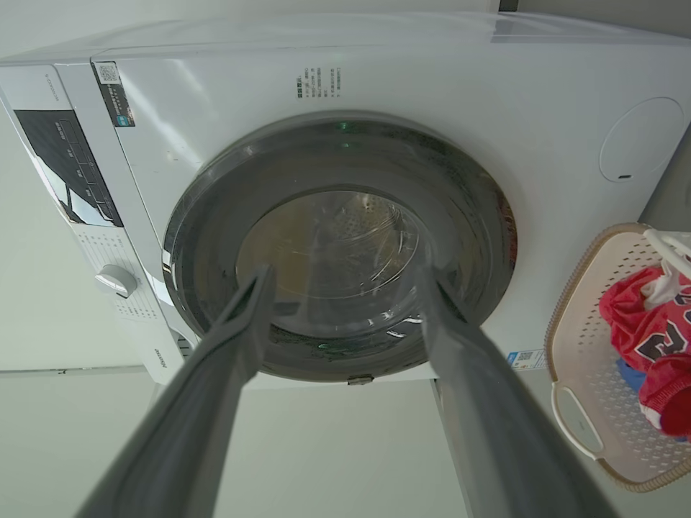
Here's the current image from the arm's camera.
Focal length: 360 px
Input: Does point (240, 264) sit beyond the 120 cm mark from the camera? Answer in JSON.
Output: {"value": false}
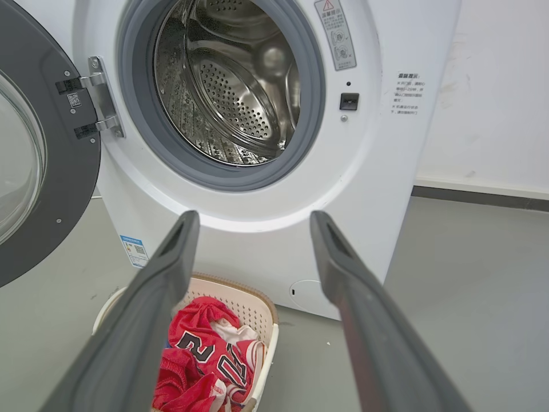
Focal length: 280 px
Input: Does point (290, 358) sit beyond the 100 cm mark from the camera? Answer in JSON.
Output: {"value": false}
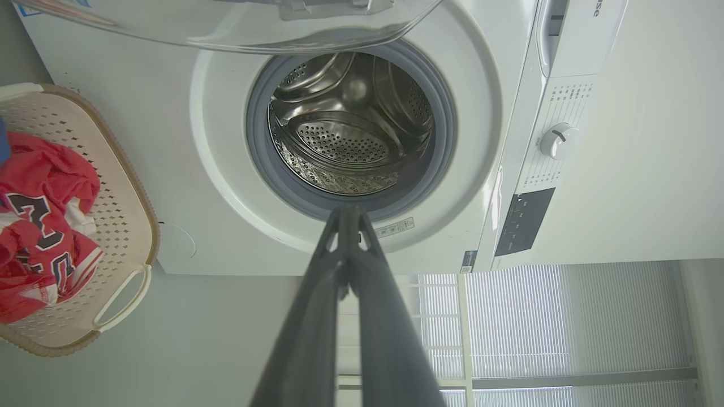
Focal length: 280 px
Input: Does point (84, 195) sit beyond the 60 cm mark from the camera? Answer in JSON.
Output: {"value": false}
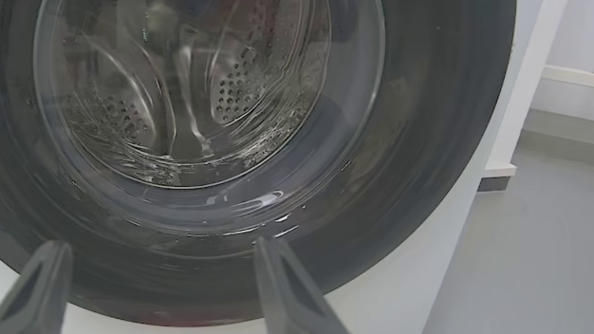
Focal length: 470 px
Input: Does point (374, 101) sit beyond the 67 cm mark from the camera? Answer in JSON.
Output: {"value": false}
